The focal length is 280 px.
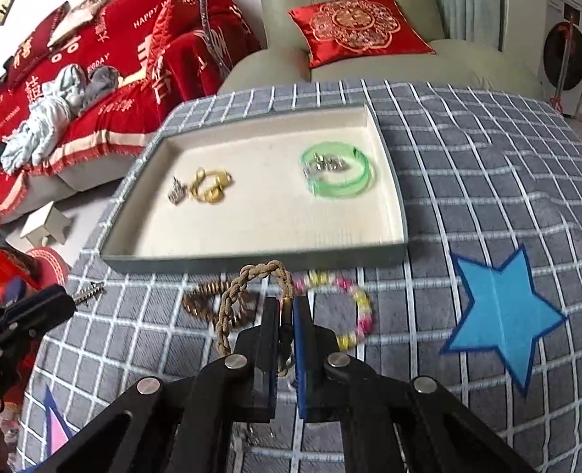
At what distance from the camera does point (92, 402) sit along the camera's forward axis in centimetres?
18.4

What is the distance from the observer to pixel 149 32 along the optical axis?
3.494 feet

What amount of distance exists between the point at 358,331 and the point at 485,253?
136 millimetres

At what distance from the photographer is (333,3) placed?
764mm

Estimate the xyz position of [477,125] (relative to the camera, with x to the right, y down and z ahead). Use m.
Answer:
(0.262, -0.155, 0.309)

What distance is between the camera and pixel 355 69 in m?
0.678

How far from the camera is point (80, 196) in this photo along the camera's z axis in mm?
1409

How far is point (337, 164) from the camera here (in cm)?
29.4

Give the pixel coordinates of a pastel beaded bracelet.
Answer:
(350, 312)

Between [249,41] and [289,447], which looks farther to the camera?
[249,41]

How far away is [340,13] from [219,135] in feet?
2.568

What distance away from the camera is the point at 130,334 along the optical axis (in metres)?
0.223

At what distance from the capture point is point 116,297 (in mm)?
253

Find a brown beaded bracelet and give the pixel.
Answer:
[203, 303]

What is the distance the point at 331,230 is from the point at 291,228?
0.037 metres

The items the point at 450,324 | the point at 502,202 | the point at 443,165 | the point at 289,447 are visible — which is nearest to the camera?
the point at 289,447

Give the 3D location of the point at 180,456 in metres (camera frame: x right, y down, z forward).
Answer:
(-0.021, 0.043, 0.039)

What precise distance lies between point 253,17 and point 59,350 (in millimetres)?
1673

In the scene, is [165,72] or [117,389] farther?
[165,72]
